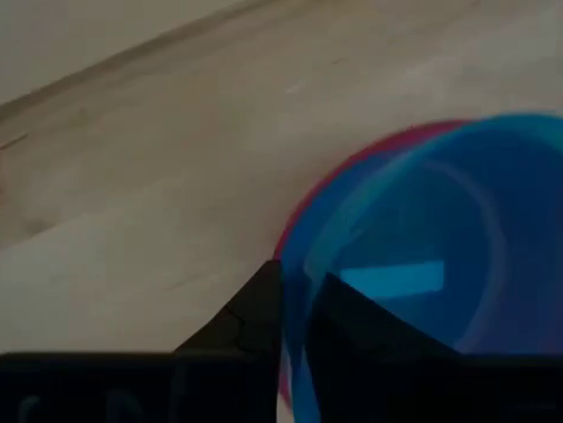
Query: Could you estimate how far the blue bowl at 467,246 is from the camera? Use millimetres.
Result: 138 millimetres or so.
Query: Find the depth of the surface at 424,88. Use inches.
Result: The surface at 424,88 sits about 6.2 inches away.
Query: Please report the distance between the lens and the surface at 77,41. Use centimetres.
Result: Somewhere near 12.9 centimetres.
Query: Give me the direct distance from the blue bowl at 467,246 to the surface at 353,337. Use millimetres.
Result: Looks like 91 millimetres.
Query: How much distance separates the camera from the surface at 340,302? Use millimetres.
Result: It's about 78 millimetres away.
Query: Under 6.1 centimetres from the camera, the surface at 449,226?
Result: no
